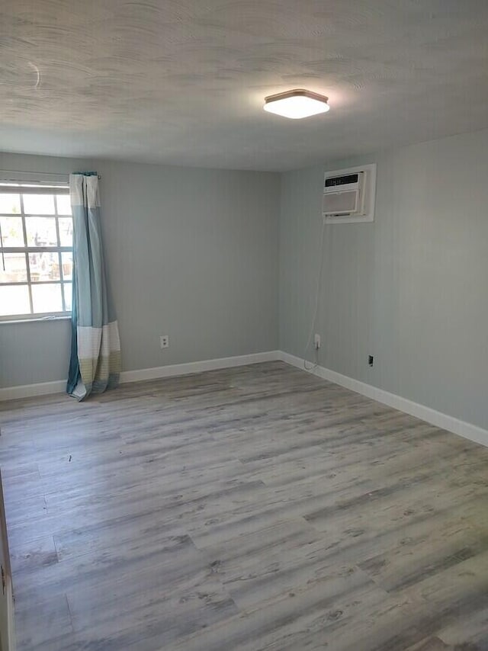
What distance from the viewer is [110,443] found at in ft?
11.2

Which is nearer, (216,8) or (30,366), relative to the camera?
(216,8)

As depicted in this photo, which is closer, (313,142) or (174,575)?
(174,575)

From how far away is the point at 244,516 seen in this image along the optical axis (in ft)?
8.30

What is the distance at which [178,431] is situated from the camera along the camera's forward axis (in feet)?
11.9

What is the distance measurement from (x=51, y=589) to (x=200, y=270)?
3.50m

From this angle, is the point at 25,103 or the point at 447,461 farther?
the point at 447,461

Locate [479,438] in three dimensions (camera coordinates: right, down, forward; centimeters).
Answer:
(171, 82, 337)

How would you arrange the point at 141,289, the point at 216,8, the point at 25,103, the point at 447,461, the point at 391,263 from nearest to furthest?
the point at 216,8
the point at 25,103
the point at 447,461
the point at 391,263
the point at 141,289

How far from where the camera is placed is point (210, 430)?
11.9 feet

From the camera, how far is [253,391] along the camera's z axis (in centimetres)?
454

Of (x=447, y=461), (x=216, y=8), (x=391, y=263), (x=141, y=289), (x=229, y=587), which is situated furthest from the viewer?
(x=141, y=289)

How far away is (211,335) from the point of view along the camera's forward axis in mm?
5215

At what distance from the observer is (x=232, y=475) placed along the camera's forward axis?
2961 millimetres

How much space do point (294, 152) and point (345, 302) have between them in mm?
1494

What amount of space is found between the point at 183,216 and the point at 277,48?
321 centimetres

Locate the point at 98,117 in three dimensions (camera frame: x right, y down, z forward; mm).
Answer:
(-871, -1246, 2773)

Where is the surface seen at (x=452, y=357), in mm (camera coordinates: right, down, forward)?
(1587, 241, 3518)

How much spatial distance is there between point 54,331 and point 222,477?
7.89ft

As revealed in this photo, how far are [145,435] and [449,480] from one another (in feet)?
7.03

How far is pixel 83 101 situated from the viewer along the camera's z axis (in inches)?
95.0

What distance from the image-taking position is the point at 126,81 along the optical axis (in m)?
2.09

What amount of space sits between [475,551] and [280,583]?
0.99m
